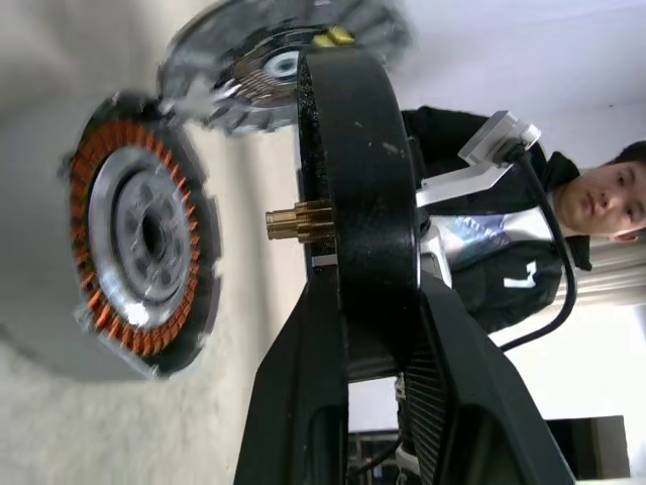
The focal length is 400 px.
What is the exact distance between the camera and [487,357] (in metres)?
0.063

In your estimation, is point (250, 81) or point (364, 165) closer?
point (364, 165)

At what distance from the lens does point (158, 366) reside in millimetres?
139

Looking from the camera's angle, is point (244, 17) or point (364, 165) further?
point (244, 17)

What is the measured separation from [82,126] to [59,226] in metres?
0.028

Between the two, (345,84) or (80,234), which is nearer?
(345,84)

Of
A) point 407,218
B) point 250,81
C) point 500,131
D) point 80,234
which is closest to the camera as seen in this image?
point 407,218

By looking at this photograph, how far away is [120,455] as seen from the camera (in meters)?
0.144

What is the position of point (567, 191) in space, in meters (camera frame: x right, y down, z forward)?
(0.565, -0.124, 0.914)

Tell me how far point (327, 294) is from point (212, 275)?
4.73 inches

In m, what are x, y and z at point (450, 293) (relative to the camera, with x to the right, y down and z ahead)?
(0.024, 0.009, 0.074)

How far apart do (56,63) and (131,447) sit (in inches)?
5.59

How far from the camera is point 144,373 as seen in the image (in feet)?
0.417

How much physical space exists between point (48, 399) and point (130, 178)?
0.071m

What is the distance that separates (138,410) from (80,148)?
10.5cm

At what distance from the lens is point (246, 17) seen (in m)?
0.122

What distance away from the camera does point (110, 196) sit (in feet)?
0.393

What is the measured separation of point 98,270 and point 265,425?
7.8 centimetres

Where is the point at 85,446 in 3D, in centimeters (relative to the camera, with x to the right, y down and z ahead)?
(-7.7, 6.5, 12.8)

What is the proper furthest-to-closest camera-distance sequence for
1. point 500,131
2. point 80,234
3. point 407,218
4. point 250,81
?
point 500,131
point 250,81
point 80,234
point 407,218

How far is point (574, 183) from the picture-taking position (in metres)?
0.909

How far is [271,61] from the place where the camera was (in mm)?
143

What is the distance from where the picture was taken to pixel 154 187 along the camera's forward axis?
0.476 feet
